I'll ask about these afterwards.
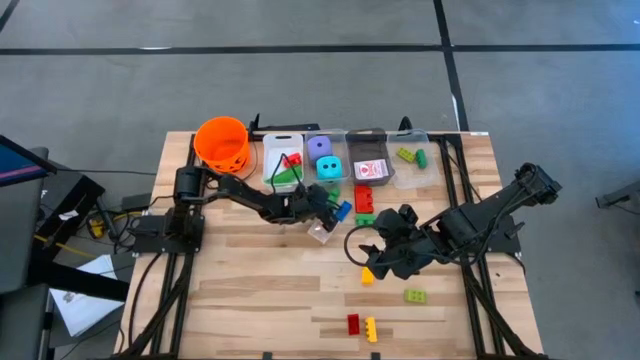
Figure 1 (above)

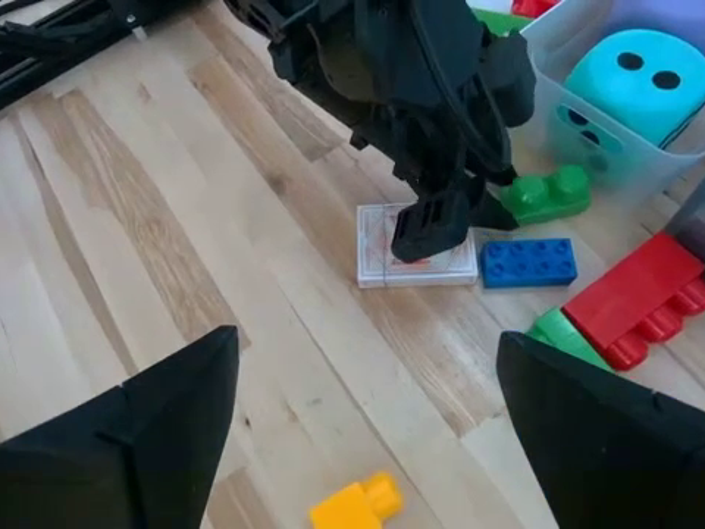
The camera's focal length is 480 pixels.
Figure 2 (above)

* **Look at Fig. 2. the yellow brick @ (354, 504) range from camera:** 30.0 cm
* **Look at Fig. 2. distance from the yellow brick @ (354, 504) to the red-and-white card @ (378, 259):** 17.6 cm
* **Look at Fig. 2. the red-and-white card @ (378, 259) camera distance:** 38.1 cm
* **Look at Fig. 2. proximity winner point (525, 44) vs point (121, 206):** Point (525, 44)
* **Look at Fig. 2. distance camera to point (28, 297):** 41.4 cm
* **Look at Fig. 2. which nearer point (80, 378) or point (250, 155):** Point (80, 378)
